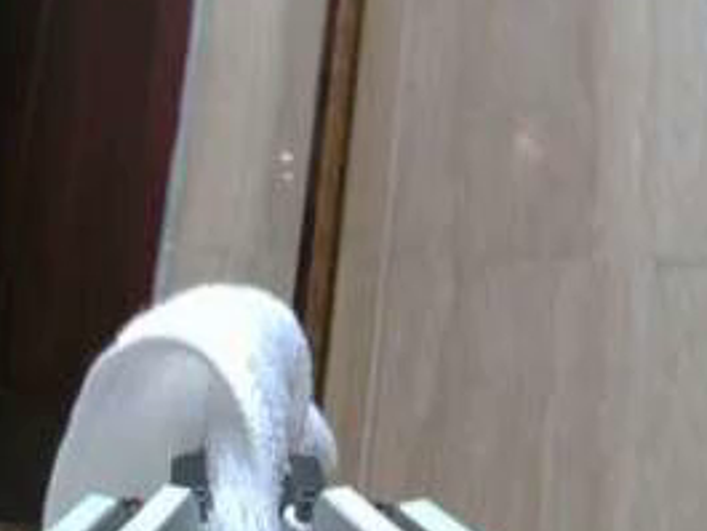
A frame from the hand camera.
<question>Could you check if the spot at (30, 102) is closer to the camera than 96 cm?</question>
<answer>No</answer>
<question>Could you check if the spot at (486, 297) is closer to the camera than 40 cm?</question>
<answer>No</answer>
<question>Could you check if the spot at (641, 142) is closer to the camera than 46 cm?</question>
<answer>No</answer>
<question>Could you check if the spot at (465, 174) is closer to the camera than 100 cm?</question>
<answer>Yes</answer>
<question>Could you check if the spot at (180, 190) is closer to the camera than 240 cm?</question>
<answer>Yes</answer>
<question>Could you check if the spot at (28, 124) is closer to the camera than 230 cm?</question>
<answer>Yes</answer>
